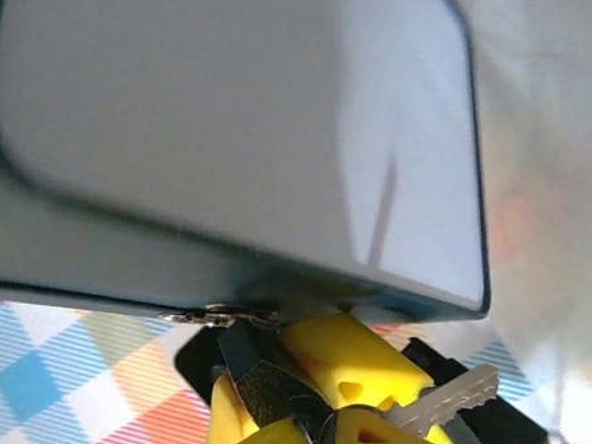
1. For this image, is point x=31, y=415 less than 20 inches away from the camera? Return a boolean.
false
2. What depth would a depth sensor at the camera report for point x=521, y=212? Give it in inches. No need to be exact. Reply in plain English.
I'd estimate 11 inches.
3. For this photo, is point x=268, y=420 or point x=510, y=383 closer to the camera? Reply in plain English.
Point x=268, y=420 sits closer.
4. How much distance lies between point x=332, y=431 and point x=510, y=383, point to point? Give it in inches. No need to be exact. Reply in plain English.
Best guess: 27 inches.
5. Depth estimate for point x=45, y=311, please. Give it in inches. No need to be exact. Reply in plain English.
It's about 30 inches away.
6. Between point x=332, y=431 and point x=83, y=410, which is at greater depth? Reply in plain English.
Farther: point x=83, y=410
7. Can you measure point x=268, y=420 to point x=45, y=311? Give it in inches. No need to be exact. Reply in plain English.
Looks like 30 inches.
